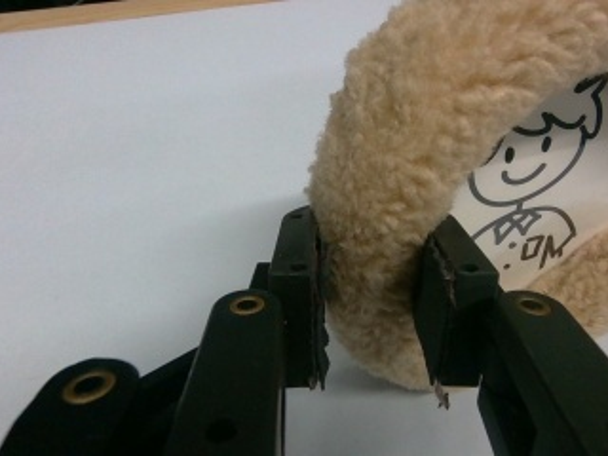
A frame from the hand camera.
Input: Estimate depth: pixel (415, 390).
Output: Pixel (415, 390) appears at a camera distance of 14.2 cm.
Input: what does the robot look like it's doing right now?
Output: gripping a fuzzy tan object
Input: Could you check if the spot near (380, 190) is closer to the camera than 4 cm? True or false?
Output: False.
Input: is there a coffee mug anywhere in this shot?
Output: no
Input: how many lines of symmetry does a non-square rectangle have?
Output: It has two, each running through the midpoints of opposite sides.
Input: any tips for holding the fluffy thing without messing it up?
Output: close gently, it's soft and squishes
Input: Which is farther out, pixel (308, 356) or pixel (333, 31)?
Output: Seen from the camera, of pixel (308, 356) and pixel (333, 31) the further one is pixel (333, 31).
